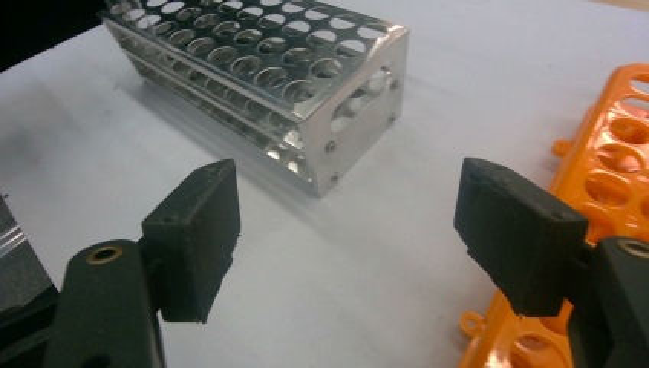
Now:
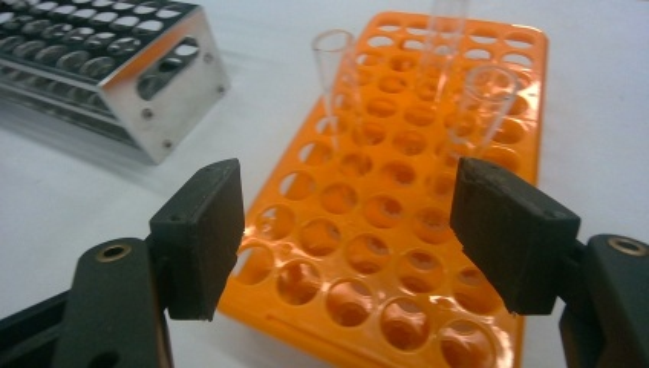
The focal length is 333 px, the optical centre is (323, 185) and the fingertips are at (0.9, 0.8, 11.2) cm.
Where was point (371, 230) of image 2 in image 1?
out of view
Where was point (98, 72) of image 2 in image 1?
[295, 96]
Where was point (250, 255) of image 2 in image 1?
out of view
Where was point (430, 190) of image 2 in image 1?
out of view
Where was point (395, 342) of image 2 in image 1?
out of view
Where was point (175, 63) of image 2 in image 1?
[361, 88]
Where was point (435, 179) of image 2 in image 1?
out of view
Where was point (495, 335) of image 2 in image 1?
out of view
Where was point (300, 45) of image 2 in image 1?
[493, 79]
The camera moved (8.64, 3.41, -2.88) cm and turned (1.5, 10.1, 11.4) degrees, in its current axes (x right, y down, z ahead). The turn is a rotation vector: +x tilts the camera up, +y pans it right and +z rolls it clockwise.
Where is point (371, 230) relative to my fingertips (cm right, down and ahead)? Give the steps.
In image 1: out of view, so can't triangulate
Estimated depth ~ 14.6 cm
Right of the camera = (x - centre x) * depth / focal length = (371 - 323) * 14.6 / 333 = 2.1 cm
Down from the camera = (y - centre y) * depth / focal length = (230 - 185) * 14.6 / 333 = 2.0 cm
From the fingertips = (right, down, depth) - fingertips = (2.1, 2.0, 14.6) - (0.9, 0.8, 11.2) = (1.2, 1.2, 3.4) cm
Would the fingertips close on that exact spot? no
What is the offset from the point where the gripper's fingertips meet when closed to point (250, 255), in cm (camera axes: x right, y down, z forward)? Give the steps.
In image 1: out of view, so can't triangulate
Estimated depth ~ 15.0 cm
Right of the camera = (x - centre x) * depth / focal length = (250 - 323) * 15.0 / 333 = -3.3 cm
Down from the camera = (y - centre y) * depth / focal length = (255 - 185) * 15.0 / 333 = 3.2 cm
From the fingertips = (right, down, depth) - fingertips = (-3.3, 3.2, 15.0) - (0.9, 0.8, 11.2) = (-4.2, 2.4, 3.8) cm
Would the fingertips close on that exact spot? no
